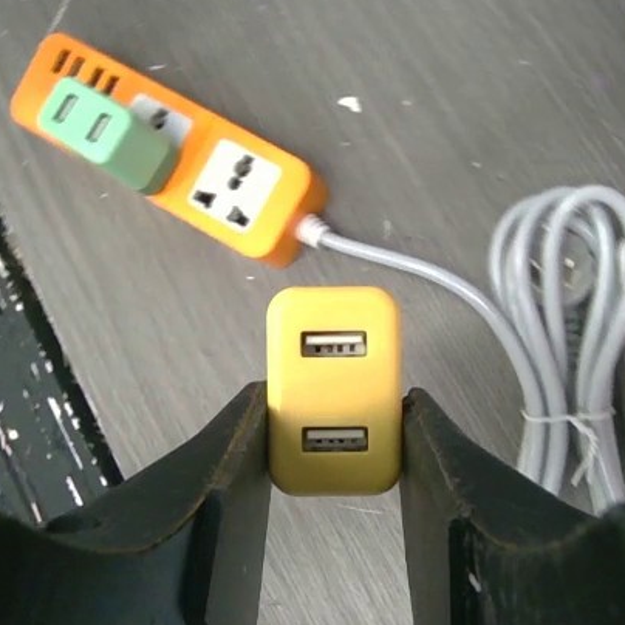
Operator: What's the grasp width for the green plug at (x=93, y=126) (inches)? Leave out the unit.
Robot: 1
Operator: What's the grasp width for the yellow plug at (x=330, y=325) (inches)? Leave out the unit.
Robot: 1
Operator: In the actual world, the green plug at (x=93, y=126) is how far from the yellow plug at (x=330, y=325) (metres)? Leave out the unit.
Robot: 0.19
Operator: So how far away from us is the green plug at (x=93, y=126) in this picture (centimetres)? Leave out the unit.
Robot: 26
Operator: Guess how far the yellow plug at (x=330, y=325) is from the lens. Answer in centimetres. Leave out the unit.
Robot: 12
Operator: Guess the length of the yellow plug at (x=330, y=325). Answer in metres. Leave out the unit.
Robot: 0.04
